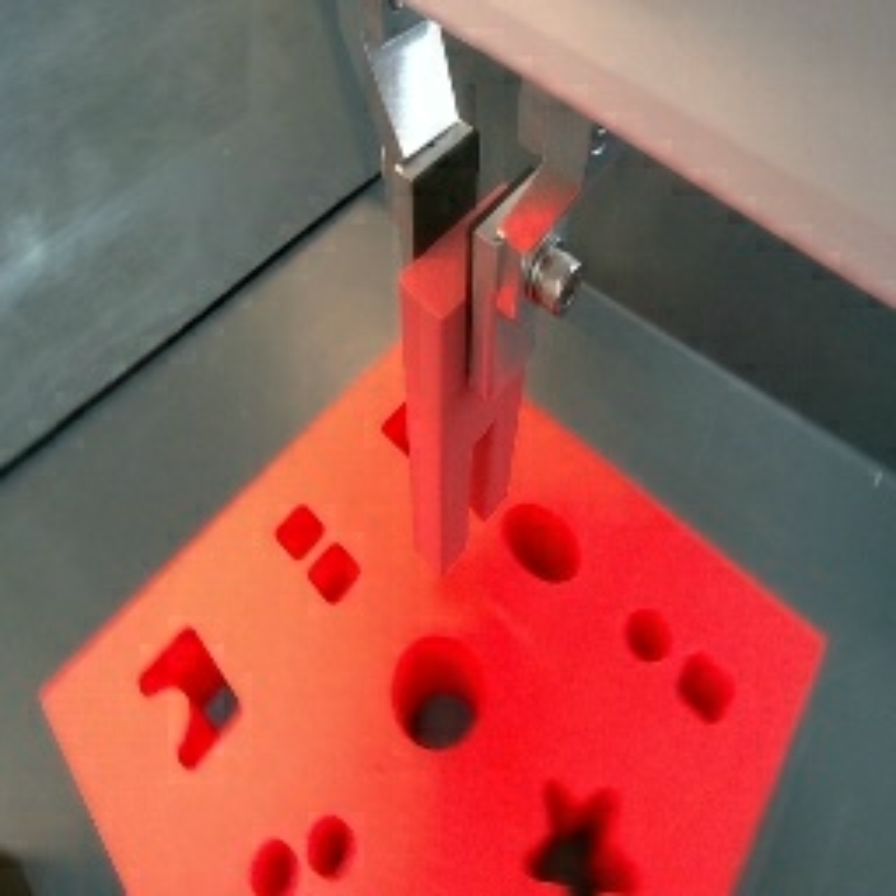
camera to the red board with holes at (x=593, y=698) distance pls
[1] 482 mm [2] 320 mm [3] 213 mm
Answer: [3] 213 mm
